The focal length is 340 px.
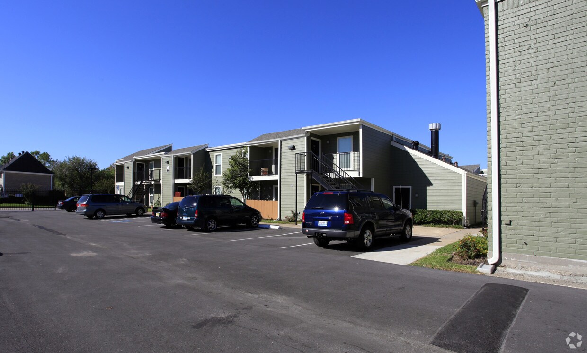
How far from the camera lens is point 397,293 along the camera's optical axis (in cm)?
575

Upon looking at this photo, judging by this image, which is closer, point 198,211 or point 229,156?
point 198,211

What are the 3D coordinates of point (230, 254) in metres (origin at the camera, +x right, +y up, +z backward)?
(-1.76, -2.19, -9.36)

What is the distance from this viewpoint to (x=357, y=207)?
10.1 m

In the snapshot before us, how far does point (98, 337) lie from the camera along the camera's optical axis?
3.91m

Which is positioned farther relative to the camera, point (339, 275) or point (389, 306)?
point (339, 275)

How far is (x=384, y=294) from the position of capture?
5.70 metres

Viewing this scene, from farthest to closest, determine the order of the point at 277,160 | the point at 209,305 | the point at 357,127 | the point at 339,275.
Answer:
the point at 277,160, the point at 357,127, the point at 339,275, the point at 209,305

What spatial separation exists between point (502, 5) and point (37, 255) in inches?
520

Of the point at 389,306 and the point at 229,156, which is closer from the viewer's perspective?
the point at 389,306

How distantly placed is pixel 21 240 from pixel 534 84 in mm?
15912

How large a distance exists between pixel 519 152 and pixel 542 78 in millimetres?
1630

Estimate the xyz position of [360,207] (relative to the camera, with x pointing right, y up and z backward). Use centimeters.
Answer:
(203, -96, -1018)

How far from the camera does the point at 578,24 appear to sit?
6.94 metres

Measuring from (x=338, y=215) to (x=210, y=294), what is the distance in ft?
16.5

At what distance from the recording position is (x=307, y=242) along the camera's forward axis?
38.9 ft

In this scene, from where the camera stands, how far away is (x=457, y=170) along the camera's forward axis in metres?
18.1

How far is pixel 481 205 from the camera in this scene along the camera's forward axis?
20.4 metres

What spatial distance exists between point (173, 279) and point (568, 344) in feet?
20.2

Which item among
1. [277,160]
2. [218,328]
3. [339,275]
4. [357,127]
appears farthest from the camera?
[277,160]

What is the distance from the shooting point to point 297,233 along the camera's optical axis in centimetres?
1506

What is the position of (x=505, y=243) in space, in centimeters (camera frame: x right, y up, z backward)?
(473, -150, -748)

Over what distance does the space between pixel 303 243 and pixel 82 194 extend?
41.5 m
